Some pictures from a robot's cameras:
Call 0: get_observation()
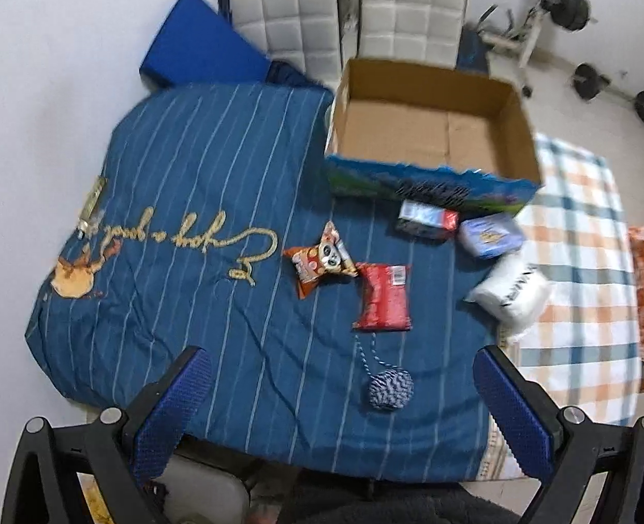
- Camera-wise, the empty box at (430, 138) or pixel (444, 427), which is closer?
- pixel (444, 427)
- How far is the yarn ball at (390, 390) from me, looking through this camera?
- 37.1 centimetres
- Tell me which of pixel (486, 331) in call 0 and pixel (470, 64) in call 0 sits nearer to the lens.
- pixel (486, 331) in call 0
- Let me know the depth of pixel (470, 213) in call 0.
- 48.8 centimetres
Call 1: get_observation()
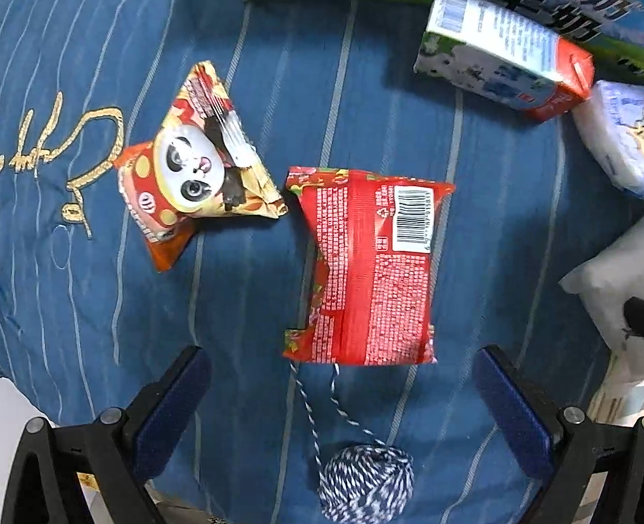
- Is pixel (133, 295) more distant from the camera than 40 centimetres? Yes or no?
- no
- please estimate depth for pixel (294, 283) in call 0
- 47.0 centimetres
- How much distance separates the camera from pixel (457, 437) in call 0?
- 37.2 centimetres
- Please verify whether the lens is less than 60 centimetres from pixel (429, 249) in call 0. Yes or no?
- yes
